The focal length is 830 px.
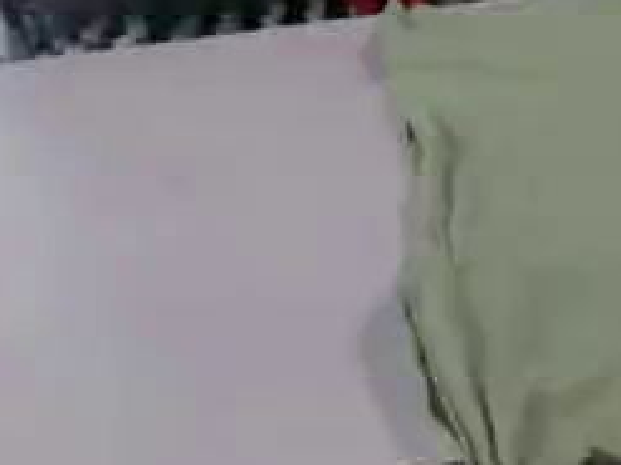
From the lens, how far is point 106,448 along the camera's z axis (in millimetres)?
261

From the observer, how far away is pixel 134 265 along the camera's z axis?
341 millimetres

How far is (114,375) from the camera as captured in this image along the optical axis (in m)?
0.29

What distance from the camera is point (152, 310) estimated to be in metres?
0.32

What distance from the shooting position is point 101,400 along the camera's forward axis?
0.28 metres

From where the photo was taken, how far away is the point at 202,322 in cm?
30.4

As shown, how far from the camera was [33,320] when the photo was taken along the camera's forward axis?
32.3cm
